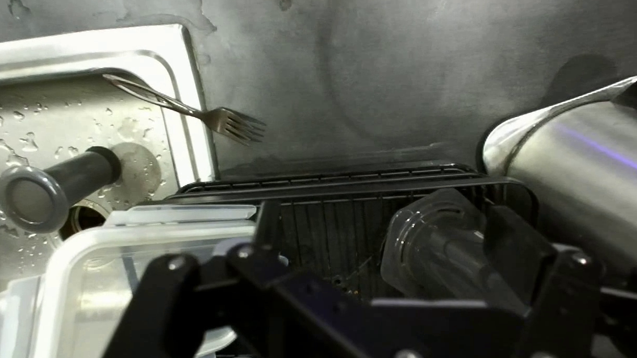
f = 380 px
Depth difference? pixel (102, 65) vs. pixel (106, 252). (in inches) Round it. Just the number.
4
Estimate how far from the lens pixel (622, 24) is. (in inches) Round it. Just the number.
13
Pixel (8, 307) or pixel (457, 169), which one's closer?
pixel (8, 307)
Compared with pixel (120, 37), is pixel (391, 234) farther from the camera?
No.
